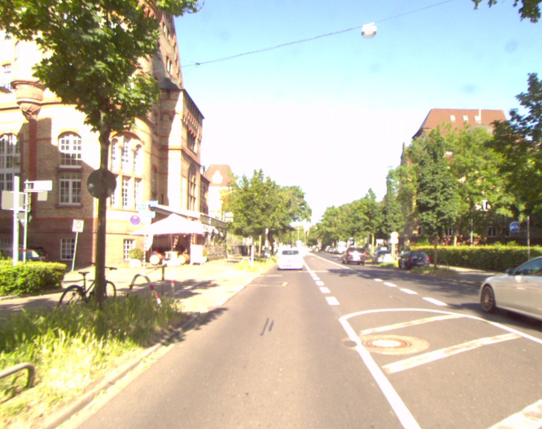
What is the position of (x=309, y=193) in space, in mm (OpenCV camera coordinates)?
(6848, -3320, 74271)

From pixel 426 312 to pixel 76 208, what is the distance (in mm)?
25047

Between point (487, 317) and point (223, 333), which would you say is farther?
point (487, 317)

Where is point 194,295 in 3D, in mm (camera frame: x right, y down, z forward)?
(-2528, 2741, 14376)

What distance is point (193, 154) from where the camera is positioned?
46.9 meters

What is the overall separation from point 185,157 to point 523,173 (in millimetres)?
33346

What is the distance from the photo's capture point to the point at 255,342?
7456 millimetres

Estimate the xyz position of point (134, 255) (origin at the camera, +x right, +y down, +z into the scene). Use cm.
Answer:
(-871, 270, 2814)

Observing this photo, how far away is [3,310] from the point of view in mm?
10082

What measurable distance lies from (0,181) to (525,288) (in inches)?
1307

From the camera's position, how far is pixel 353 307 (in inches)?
443

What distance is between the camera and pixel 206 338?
7885mm

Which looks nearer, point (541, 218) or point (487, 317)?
point (487, 317)

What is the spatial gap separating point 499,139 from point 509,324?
30.7 feet

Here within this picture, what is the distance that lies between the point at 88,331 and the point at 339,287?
37.5ft

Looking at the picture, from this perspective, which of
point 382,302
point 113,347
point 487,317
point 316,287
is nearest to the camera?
point 113,347

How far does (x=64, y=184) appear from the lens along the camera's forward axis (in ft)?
96.3

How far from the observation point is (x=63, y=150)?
116 ft

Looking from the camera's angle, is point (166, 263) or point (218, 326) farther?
point (166, 263)

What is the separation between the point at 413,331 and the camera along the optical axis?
803 cm

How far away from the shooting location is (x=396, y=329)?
8.23 meters

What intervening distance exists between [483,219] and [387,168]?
1302cm

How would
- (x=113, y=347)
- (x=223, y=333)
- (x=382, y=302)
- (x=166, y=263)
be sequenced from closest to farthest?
1. (x=113, y=347)
2. (x=223, y=333)
3. (x=382, y=302)
4. (x=166, y=263)
